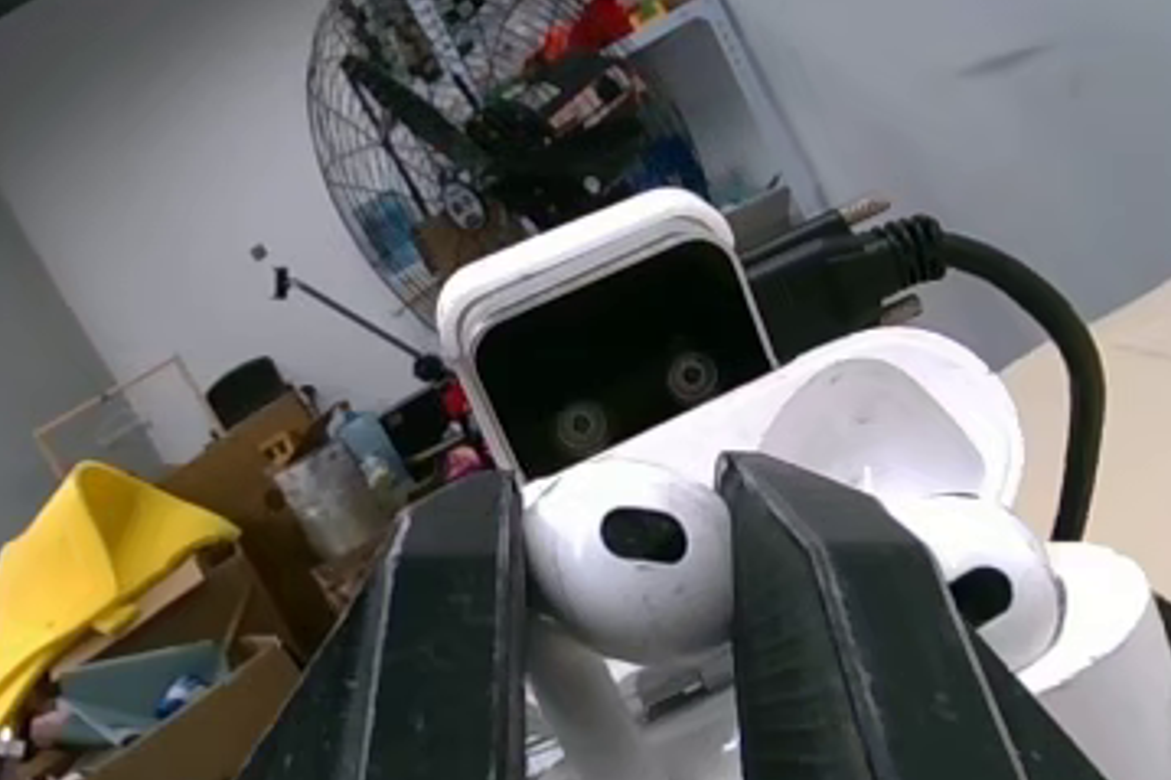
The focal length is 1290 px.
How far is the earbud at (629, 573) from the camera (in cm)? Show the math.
Physical span ≈ 1.6 cm
Edges: (629, 461), (629, 660)
Span in pixels = 660 − 461 = 199 px
Depth = focal length × physical span ÷ span in pixels = 1290 × 1.6 ÷ 199 = 10.4 cm
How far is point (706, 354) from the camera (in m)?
0.198
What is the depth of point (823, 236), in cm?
22.0
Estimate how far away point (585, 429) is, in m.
0.199
